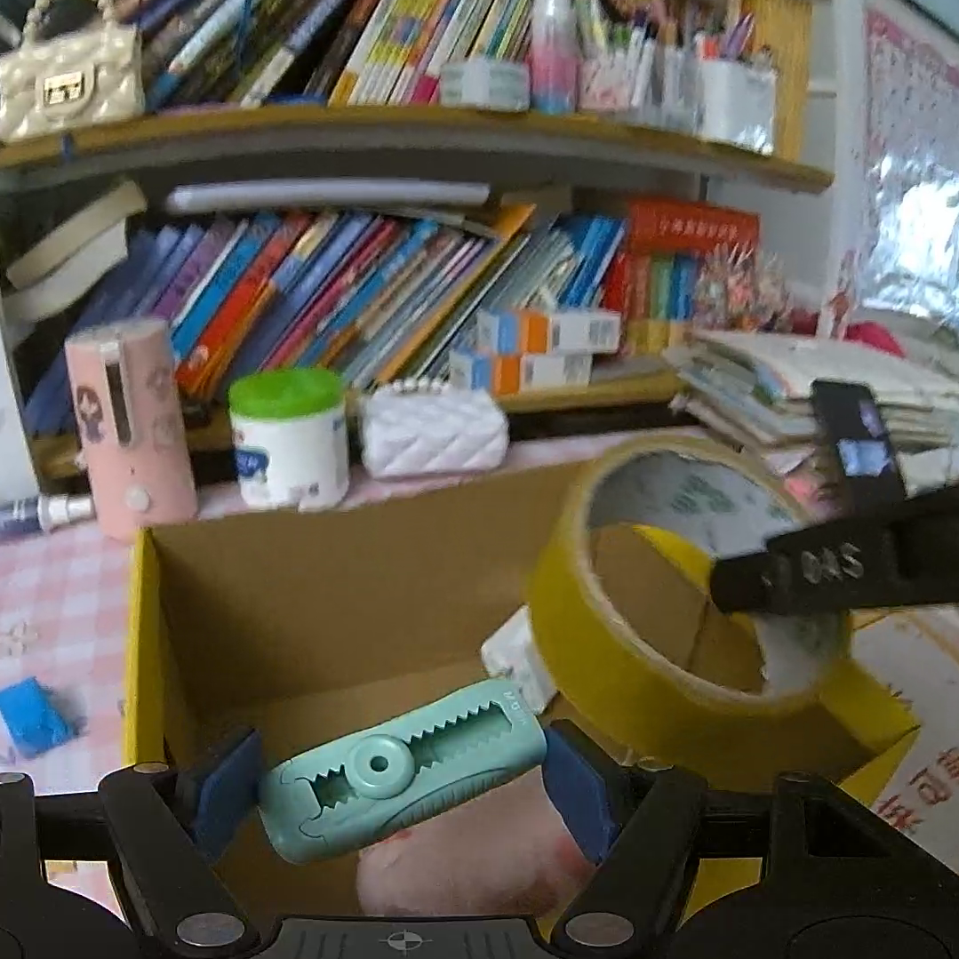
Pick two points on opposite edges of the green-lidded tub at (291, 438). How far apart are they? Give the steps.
True size: about 8.7 cm
Opposite edges: (234, 441), (347, 435)
Size in pixels = sqrt((347 - 234)^2 + (441 - 435)^2) = 113 px
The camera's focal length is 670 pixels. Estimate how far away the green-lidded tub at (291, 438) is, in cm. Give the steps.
Depth = focal length * true size / size in pixels = 670 * 8.7 / 113 = 51.6 cm
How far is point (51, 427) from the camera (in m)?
0.568
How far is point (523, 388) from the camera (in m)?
0.649
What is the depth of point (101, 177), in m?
0.500
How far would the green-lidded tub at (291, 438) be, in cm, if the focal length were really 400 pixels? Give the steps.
Depth = focal length * true size / size in pixels = 400 * 8.7 / 113 = 30.8 cm
